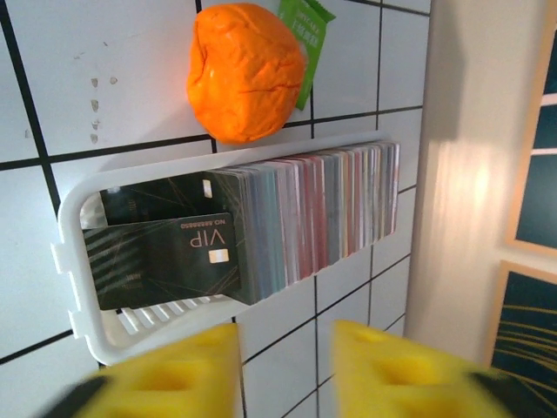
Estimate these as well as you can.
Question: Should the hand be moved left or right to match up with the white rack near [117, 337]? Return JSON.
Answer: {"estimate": "left"}

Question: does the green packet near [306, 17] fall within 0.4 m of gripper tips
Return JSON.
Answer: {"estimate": true}

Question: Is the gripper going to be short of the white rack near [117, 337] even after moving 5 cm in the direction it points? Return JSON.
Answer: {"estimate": true}

